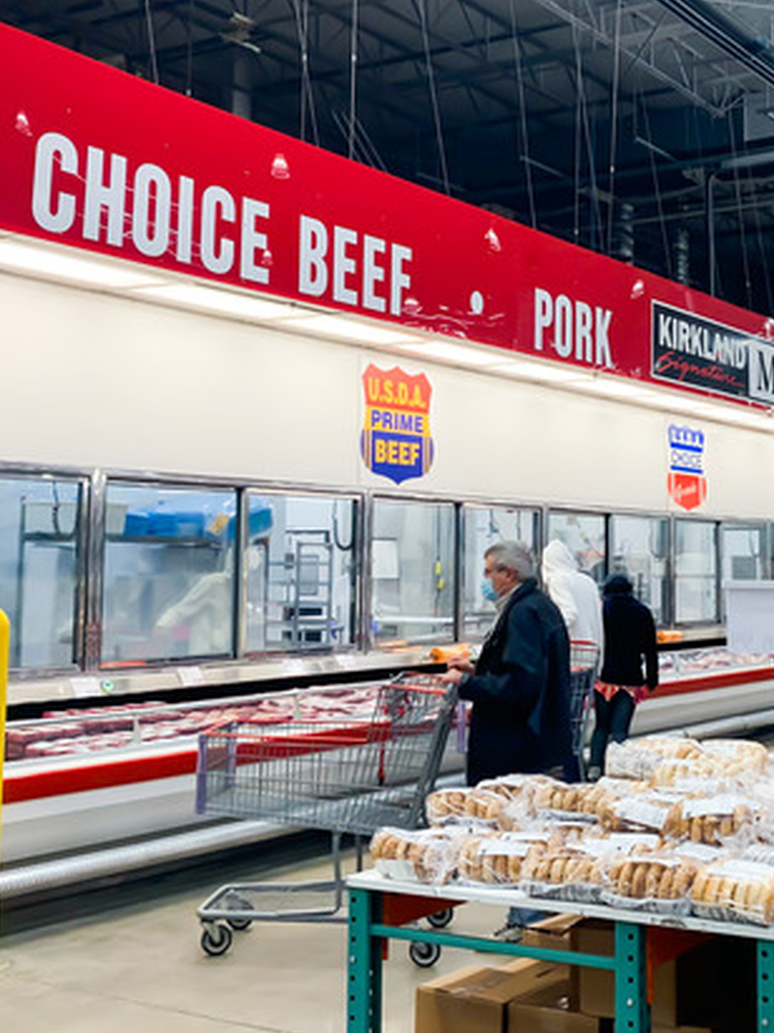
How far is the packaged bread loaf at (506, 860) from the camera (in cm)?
308.0
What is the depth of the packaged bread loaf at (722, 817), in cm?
320.7
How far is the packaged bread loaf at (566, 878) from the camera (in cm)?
298.4
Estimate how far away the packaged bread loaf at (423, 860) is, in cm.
315.6
